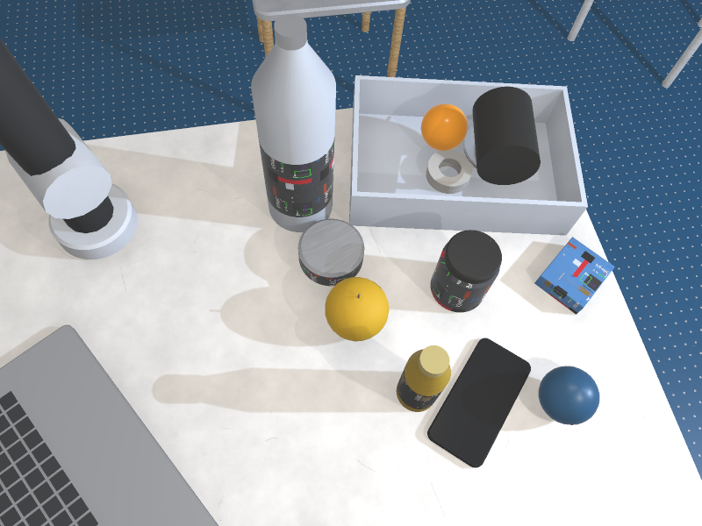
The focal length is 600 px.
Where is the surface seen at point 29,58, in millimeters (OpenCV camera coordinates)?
(-1124, -716, 2094)

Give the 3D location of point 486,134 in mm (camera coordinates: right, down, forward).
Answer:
(166, -157, 732)

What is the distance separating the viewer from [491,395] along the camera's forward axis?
714 mm

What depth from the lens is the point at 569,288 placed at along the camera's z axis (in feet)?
2.499

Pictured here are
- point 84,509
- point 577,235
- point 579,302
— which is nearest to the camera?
point 84,509

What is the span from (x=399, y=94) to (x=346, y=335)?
0.372 metres

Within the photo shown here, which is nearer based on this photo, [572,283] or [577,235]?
[572,283]

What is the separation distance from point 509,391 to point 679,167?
1.652 m

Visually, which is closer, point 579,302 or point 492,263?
point 492,263

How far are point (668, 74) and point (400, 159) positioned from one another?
1806 mm

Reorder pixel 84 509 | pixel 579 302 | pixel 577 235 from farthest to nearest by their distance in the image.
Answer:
pixel 577 235 → pixel 579 302 → pixel 84 509

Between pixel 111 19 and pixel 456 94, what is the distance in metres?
1.807

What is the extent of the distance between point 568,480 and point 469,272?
263 millimetres

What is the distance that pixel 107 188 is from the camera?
69.4cm

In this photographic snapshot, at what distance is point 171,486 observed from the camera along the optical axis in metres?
0.649

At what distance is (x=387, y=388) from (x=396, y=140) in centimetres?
37.0

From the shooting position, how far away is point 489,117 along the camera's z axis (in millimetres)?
740

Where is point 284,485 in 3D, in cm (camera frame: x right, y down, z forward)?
(-7.4, 24.8, 66.6)

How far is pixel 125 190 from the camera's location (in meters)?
0.827

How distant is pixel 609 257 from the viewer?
1.845 meters

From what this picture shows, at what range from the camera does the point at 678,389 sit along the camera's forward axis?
1.667 m

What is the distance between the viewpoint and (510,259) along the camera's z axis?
0.806 meters
